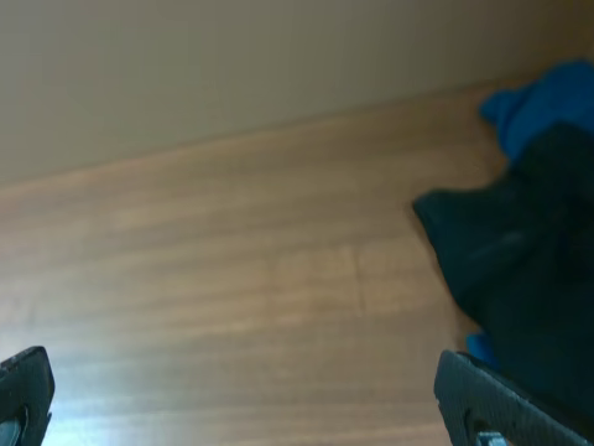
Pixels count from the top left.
### How far back from the lens is the black garment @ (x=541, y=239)? Measure in centimeters. Answer in JSON.
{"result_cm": 41.7}

### How far do I need to slide sideways to line up with the black garment? Measure in centimeters. Answer in JSON. Positive means right.
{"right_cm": 30.1}

